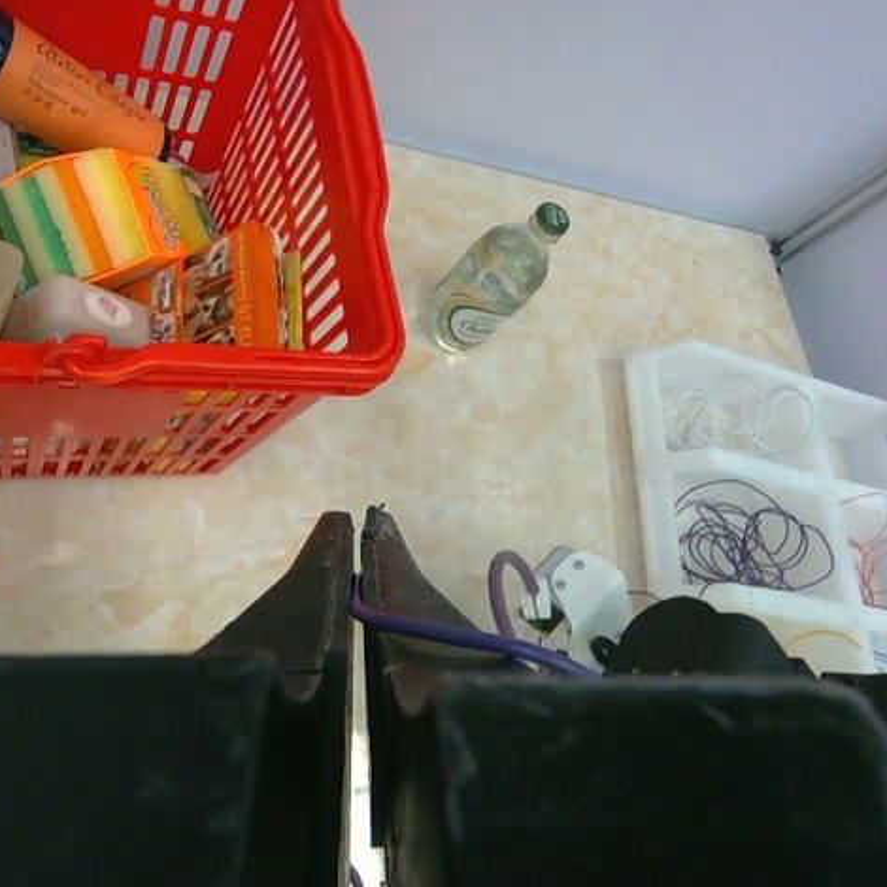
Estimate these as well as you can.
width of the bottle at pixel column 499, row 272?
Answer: around 6.3 centimeters
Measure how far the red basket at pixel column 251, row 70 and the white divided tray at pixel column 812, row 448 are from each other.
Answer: around 60.6 centimeters
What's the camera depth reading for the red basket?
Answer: around 50.2 centimeters
